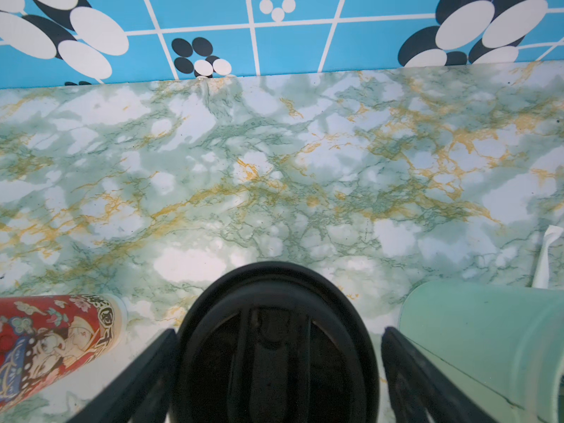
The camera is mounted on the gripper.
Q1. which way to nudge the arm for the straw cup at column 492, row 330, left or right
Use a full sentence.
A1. For alignment with the straw cup at column 492, row 330, the direction of travel is right.

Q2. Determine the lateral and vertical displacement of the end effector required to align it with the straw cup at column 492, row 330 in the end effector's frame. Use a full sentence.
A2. To line the gripper up with the straw cup at column 492, row 330 in its own frame, it should move 0.134 m right and 0.041 m down.

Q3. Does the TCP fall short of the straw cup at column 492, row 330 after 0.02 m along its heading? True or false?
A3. true

